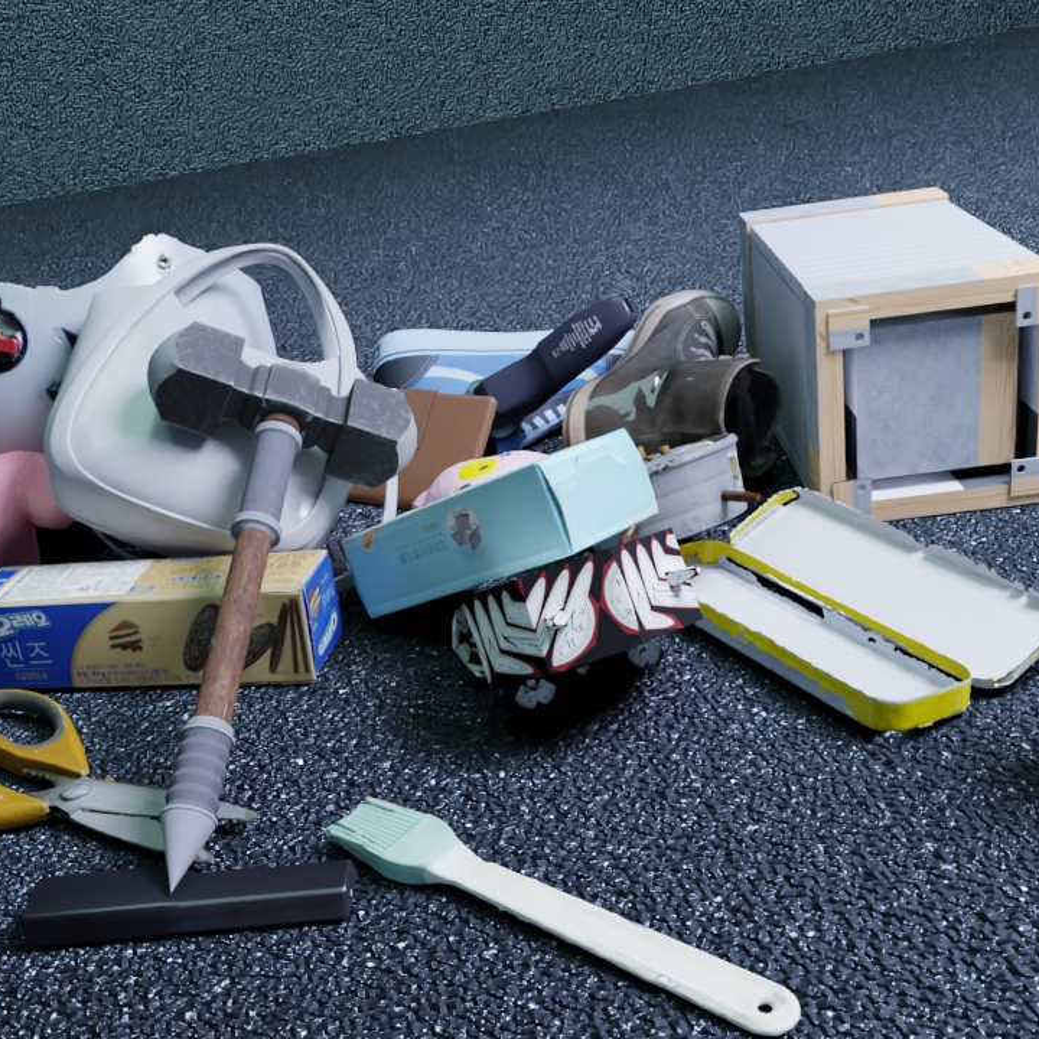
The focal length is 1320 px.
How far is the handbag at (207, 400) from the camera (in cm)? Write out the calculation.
Edges: (45, 433), (416, 433)
True size parallel to the image plane: about 23.0 cm
Size in pixels = 416 - 45 = 371 px
Distance from the camera = focal length * true size / size in pixels = 1320 * 23.0 / 371 = 81.8 cm
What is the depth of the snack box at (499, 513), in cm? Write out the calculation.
Edges: (354, 586), (647, 471)
True size parallel to the image plane: about 17.1 cm
Size in pixels = sqrt((647 - 354)^2 + (586 - 471)^2) = 315 px
Distance from the camera = focal length * true size / size in pixels = 1320 * 17.1 / 315 = 71.7 cm
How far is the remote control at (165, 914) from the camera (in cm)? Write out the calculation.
Edges: (22, 914), (351, 886)
True size parallel to the image plane: about 13.8 cm
Size in pixels = sqrt((351 - 22)^2 + (914 - 886)^2) = 330 px
Distance from the camera = focal length * true size / size in pixels = 1320 * 13.8 / 330 = 55.2 cm
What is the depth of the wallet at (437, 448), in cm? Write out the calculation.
Edges: (350, 501), (492, 401)
True size parallel to the image plane: about 12.2 cm
Size in pixels = sqrt((492 - 350)^2 + (501 - 401)^2) = 174 px
Distance from the camera = focal length * true size / size in pixels = 1320 * 12.2 / 174 = 92.6 cm
